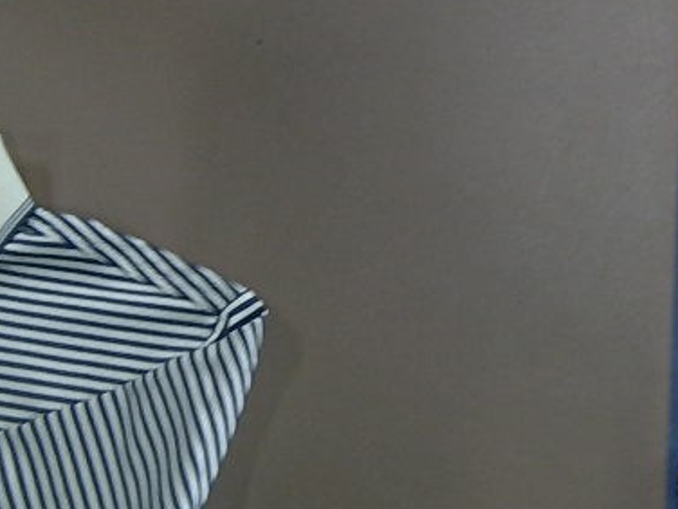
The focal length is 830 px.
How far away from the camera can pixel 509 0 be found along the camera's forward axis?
16.55 inches

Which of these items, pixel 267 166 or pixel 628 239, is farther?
pixel 267 166

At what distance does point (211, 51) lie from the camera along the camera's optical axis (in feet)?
1.432

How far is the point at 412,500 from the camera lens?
35.3cm

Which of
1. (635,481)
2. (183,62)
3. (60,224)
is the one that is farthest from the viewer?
(183,62)

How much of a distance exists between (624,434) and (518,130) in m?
0.150

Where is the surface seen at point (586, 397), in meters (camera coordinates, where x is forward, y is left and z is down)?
(0.355, -0.108, 0.063)

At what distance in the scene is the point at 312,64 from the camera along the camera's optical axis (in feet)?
1.397

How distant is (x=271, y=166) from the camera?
412 millimetres

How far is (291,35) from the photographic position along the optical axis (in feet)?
1.419

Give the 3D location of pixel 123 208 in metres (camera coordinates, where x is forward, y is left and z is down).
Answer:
(0.418, 0.104, -0.022)

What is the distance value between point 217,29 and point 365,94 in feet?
0.284

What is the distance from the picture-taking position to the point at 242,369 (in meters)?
0.379

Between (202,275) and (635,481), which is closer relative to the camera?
(635,481)

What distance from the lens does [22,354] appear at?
0.400 m

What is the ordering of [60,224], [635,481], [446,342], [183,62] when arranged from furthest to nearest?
[183,62] > [60,224] > [446,342] > [635,481]

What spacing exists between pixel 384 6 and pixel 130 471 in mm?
257

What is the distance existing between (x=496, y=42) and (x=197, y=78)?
151mm

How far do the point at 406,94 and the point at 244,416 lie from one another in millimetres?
173

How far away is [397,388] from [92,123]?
0.205m

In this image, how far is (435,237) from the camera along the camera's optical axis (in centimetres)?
38.8

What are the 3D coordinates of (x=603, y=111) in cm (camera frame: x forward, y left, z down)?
(39.5, -12.7, -6.9)

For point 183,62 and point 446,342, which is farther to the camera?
point 183,62
